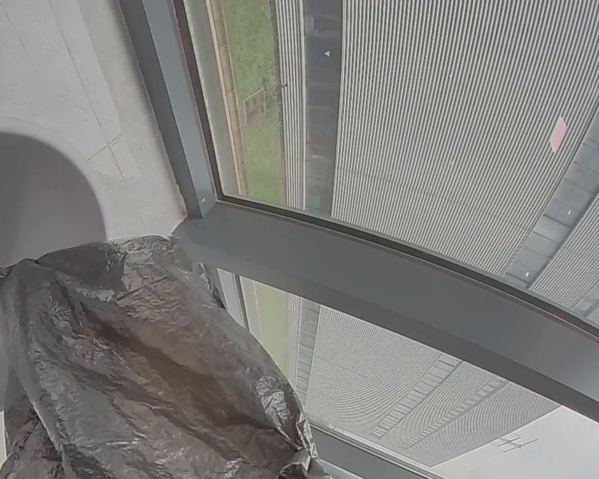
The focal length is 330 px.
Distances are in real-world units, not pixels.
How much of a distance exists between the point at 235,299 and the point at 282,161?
0.552m

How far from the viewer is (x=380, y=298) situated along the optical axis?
0.613m

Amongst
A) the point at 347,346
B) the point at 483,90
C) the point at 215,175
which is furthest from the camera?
the point at 347,346

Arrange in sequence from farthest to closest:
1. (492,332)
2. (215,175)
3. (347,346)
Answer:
(347,346), (215,175), (492,332)

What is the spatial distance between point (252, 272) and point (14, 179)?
19.61 inches

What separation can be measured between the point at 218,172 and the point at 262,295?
1.465 ft

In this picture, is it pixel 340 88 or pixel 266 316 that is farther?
pixel 266 316

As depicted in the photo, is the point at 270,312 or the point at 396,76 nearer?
the point at 396,76

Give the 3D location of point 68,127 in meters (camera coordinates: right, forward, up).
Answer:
(-0.330, 0.430, 0.190)

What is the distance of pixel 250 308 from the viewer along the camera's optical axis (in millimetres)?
1123

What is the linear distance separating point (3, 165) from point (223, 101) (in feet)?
1.555

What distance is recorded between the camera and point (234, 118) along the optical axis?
2.177 ft

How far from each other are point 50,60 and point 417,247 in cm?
71.0

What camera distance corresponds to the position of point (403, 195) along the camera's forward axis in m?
0.640

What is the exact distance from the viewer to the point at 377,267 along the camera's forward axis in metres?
0.667

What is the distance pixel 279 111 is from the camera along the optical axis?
0.622 metres

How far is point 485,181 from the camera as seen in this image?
55.1 centimetres

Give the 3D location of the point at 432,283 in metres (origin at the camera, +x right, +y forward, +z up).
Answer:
(0.262, 0.644, -0.075)

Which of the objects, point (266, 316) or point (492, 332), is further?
point (266, 316)

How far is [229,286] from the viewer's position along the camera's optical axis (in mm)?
1005

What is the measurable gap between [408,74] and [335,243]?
1.134 feet

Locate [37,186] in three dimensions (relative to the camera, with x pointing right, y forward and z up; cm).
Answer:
(-22.9, 24.8, 6.3)

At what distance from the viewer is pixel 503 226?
1.918 feet
